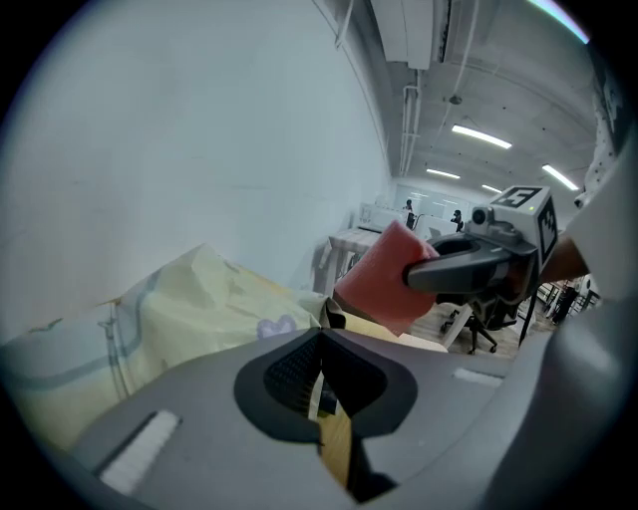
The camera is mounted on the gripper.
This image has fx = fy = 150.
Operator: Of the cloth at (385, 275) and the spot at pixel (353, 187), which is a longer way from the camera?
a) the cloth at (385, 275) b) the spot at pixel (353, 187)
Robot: b)
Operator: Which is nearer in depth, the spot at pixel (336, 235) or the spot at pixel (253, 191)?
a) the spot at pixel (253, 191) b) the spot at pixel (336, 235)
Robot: a)
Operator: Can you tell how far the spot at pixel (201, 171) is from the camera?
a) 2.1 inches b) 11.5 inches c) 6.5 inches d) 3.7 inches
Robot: b)
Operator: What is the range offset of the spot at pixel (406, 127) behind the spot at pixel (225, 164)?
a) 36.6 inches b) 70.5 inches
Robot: b)
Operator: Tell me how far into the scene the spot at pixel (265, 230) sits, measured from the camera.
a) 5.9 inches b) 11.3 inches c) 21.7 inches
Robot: c)
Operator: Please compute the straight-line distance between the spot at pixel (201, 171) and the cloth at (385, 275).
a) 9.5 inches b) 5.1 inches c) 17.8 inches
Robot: c)
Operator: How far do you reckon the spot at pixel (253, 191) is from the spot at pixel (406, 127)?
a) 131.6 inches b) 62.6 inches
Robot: a)
